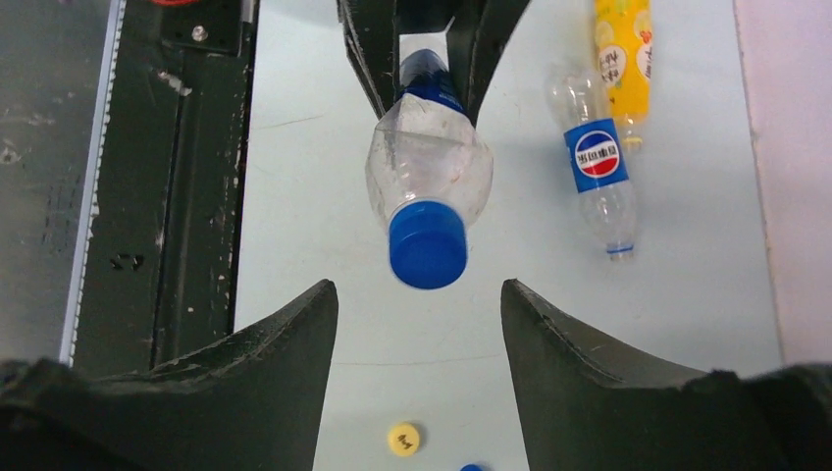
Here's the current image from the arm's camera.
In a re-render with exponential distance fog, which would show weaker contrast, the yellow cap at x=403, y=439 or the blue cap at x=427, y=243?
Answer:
the yellow cap
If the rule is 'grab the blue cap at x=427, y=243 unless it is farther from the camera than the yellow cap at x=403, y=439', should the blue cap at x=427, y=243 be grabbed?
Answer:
yes
